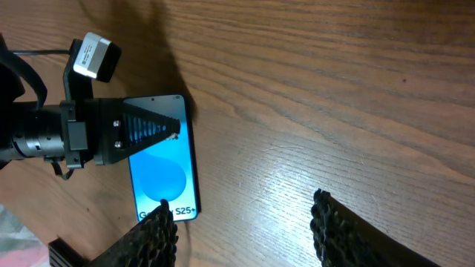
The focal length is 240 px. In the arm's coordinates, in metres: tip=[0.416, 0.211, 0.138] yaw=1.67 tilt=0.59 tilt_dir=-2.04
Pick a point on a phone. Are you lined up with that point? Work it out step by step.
Phone: at (162, 165)
Going straight down, the gripper lands at: (314, 153)
Gap right in the image ~ -0.171 m
Gap up in the image ~ -0.030 m
Image right, in the arm's axes = (cos(yaw), sin(yaw)) = (cos(1.67), sin(1.67)) = (-0.099, 0.995)
Image up, in the arm's axes = (-sin(yaw), cos(yaw)) = (-0.995, -0.099)
Move = gap right * image right + gap up * image up = -0.171 * (-0.099, 0.995) + (-0.030) * (-0.995, -0.099) = (0.047, -0.167) m
Goal = tip + move = (0.416, 0.211) + (0.047, -0.167) = (0.463, 0.044) m
Distance to move = sqrt(0.047**2 + (-0.167)**2) = 0.173 m
Lined up (within 0.02 m)? 0.173 >= 0.02, so no
